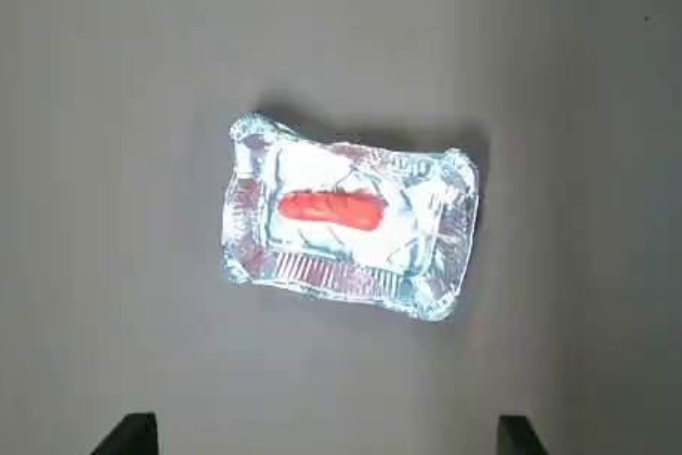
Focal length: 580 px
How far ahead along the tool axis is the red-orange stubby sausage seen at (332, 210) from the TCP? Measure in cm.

37.8 centimeters

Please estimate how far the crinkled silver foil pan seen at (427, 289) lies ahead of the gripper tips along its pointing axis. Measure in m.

0.375 meters

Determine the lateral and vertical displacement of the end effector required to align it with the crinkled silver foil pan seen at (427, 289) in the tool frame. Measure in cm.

6.2 centimeters right; 4.5 centimeters down

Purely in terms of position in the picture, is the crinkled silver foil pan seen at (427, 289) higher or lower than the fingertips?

higher

